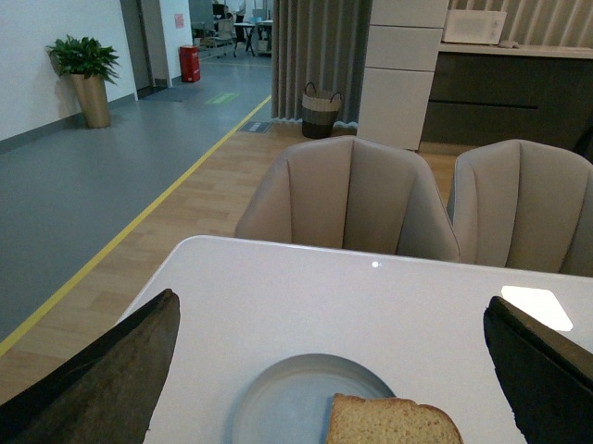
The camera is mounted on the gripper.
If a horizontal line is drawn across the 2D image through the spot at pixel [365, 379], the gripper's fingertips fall above it.
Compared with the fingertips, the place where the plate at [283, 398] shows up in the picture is lower.
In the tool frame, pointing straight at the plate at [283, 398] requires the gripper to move down.
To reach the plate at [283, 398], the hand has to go left.
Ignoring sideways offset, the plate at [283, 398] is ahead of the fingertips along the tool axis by 22 centimeters.
